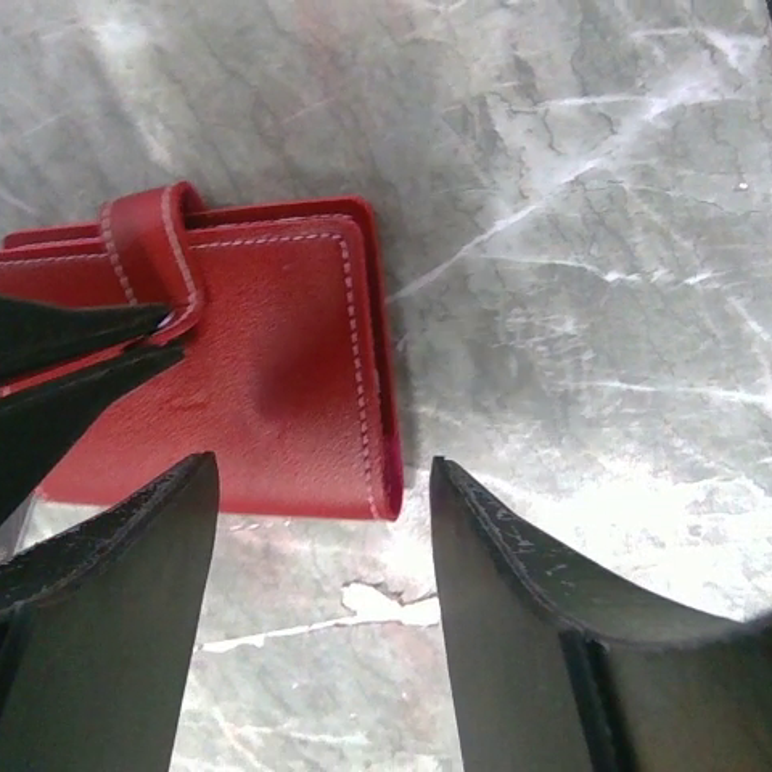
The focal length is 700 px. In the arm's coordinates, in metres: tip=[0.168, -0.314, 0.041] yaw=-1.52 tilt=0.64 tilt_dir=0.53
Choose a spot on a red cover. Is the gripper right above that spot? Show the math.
Red cover: pixel (274, 398)
Where the gripper would land: (342, 449)
Offset right in the picture ≈ -0.016 m
Offset up in the picture ≈ 0.011 m
Picture right, in the arm's axes = (cos(yaw), sin(yaw)) = (cos(-1.52), sin(-1.52)) = (0.051, -0.999)
Picture up, in the arm's axes = (-sin(yaw), cos(yaw)) = (0.999, 0.051)
Move = offset right · picture right + offset up · picture up = -0.016 · (0.051, -0.999) + 0.011 · (0.999, 0.051) = (0.010, 0.017) m
New position = tip + move = (0.168, -0.314) + (0.010, 0.017) = (0.178, -0.297) m
Length of the move = √(0.010² + 0.017²) = 0.01972 m
Lined up (within 0.02 m)? 0.01972 < 0.02, so yes
